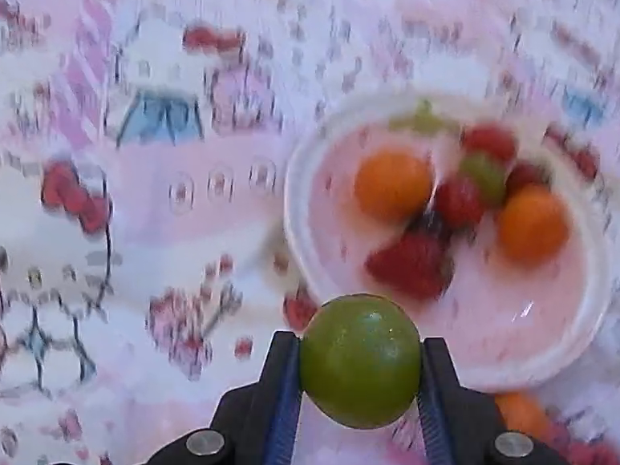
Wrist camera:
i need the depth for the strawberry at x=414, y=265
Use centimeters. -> About 24.8 centimeters from the camera.
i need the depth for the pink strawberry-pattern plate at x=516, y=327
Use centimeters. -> About 26.5 centimeters from the camera.
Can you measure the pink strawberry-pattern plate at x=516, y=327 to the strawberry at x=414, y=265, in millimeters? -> About 73 millimeters, straight-line.
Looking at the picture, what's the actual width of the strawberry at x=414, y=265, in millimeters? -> Roughly 39 millimeters.
